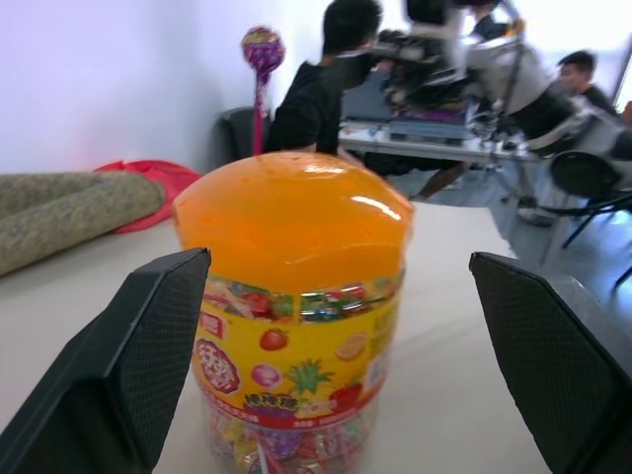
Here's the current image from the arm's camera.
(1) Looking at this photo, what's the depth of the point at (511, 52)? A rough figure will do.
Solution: 0.37 meters
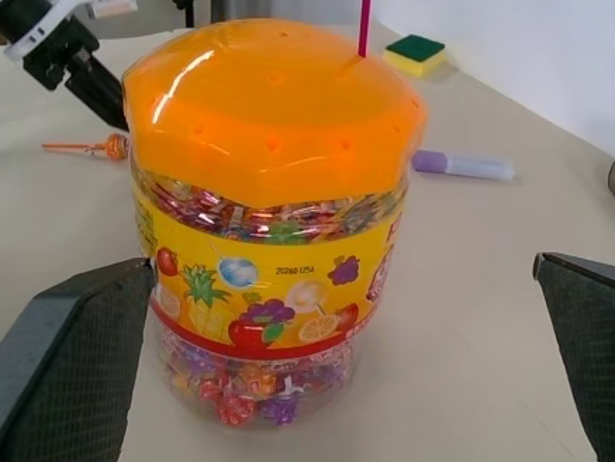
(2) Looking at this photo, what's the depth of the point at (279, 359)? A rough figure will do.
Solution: 0.29 meters
